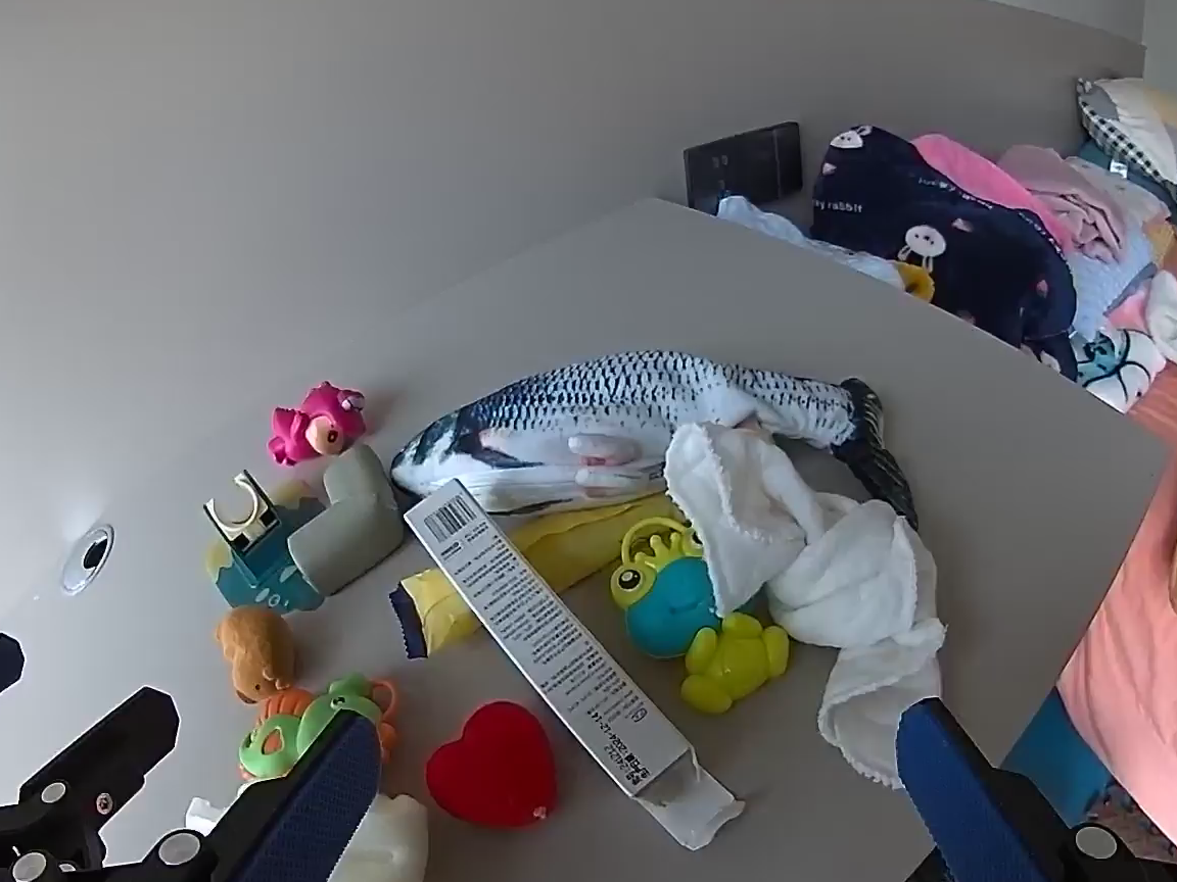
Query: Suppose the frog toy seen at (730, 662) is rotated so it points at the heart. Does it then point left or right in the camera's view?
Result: Left
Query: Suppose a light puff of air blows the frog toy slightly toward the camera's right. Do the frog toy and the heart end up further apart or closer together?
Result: Further apart
